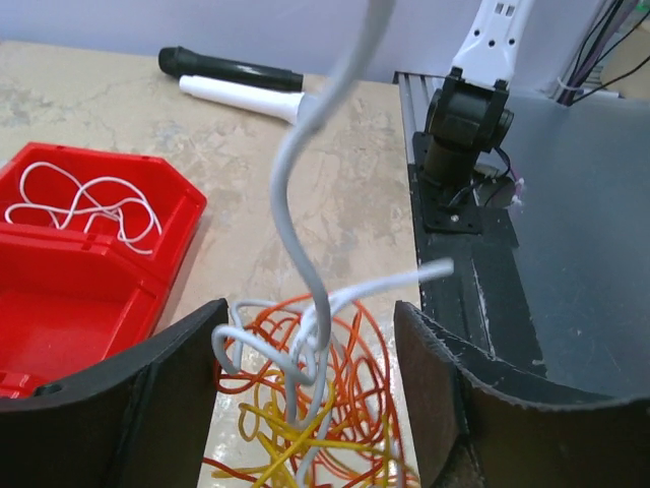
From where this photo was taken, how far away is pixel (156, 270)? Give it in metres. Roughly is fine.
0.36 m
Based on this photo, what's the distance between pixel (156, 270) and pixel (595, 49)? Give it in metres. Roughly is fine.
0.73 m
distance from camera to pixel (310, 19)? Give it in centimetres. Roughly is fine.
66 cm
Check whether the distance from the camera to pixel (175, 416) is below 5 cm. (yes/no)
no
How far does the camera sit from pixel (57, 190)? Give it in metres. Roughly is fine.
0.43 m
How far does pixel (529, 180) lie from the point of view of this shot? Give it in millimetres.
553 mm
